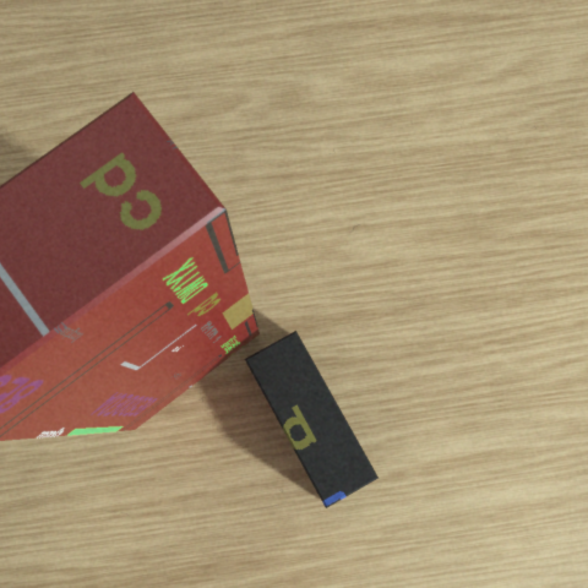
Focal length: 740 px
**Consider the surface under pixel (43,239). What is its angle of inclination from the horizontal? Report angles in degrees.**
0 degrees

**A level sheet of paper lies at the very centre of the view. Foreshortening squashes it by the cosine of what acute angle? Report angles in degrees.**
10 degrees

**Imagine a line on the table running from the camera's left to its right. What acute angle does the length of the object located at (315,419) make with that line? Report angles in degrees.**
61 degrees

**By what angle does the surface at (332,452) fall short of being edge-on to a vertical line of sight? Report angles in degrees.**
90 degrees

